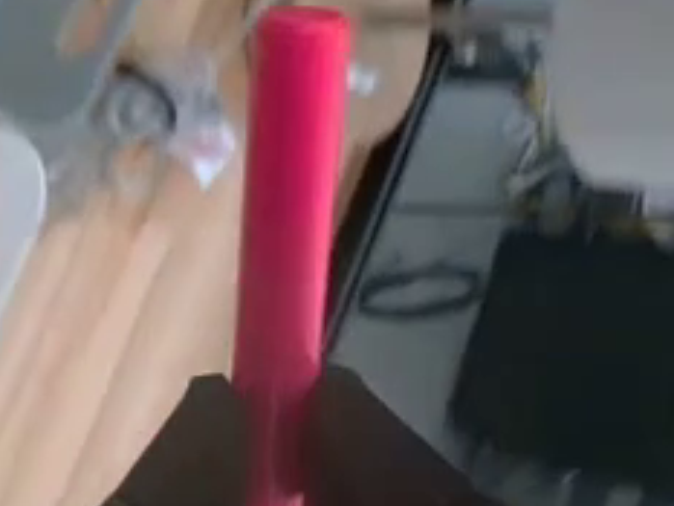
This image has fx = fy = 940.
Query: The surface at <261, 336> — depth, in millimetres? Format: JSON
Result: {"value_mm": 103}
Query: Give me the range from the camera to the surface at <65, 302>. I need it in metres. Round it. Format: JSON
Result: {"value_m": 0.43}
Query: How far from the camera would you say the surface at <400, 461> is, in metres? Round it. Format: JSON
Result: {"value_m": 0.08}
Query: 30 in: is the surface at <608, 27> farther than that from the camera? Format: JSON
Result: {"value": false}
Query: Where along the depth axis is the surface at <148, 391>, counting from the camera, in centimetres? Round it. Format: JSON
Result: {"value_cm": 49}
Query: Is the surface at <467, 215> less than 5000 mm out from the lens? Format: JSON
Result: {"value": true}
